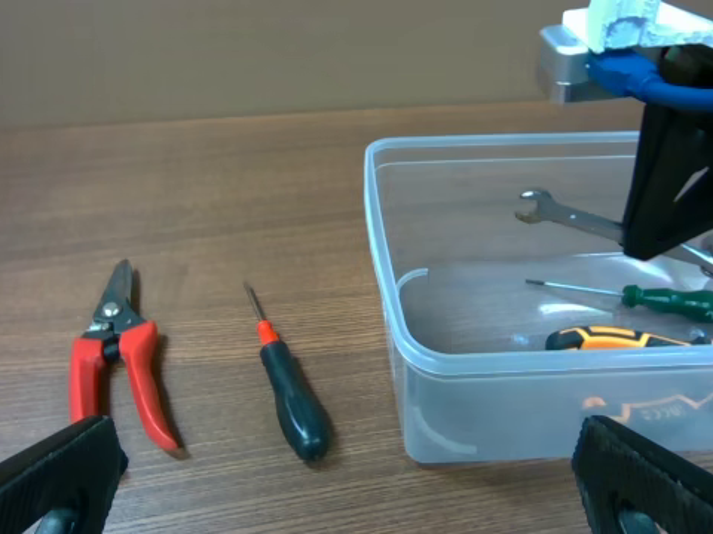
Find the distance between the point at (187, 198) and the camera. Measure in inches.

17

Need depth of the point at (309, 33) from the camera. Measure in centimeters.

54

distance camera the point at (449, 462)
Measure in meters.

0.25

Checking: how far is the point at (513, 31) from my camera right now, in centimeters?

56

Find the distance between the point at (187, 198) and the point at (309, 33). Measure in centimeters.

24

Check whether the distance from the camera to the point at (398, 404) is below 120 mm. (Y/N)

N

